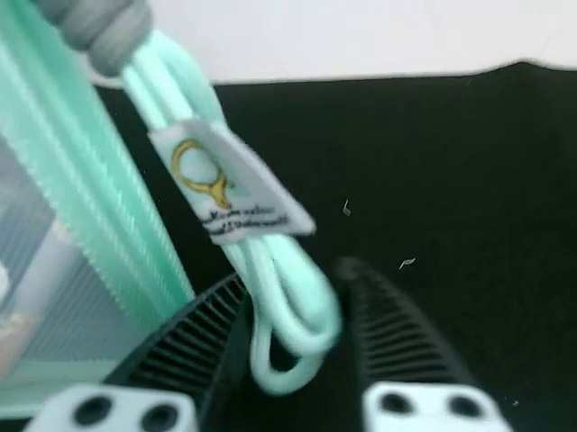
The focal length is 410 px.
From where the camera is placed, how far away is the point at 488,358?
0.18m

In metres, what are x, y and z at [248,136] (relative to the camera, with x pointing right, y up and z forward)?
(-0.042, 0.066, 0.335)

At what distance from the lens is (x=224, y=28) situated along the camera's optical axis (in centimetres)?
36.3

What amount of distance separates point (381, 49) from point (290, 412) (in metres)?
0.30

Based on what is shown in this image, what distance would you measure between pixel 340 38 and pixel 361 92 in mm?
48

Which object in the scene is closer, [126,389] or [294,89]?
[126,389]

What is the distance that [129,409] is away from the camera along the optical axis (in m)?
0.07

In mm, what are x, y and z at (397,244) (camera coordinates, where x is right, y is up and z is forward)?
(55, -16, 229)

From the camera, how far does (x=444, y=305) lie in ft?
0.65

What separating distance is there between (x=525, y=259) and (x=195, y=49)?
32.7cm

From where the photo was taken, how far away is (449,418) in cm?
7.3

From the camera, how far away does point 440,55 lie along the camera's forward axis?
1.130 ft

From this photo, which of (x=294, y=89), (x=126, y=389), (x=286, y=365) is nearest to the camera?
(x=126, y=389)

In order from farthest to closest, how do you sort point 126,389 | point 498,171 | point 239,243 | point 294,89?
point 294,89
point 498,171
point 239,243
point 126,389

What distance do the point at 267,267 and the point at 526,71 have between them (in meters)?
0.32

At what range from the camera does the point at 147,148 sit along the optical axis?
13.49 inches

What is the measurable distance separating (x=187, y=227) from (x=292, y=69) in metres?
0.19

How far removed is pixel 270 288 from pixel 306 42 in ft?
0.97

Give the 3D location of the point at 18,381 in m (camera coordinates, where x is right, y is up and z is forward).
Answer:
(-0.121, -0.071, 0.174)

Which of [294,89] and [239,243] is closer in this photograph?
[239,243]

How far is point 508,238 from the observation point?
0.22 meters

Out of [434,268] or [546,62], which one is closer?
[434,268]

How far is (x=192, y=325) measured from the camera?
105mm
